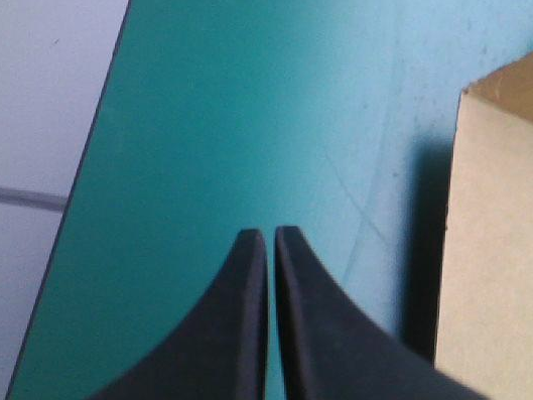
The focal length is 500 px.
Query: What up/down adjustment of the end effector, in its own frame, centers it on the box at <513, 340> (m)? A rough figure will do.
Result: 0.15 meters down
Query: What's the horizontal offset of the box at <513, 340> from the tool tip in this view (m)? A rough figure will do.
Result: 0.15 meters to the right
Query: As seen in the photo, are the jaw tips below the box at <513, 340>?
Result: no
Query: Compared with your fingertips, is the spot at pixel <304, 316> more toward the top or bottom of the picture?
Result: bottom
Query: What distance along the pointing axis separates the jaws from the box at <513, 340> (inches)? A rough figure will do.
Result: about 5 inches
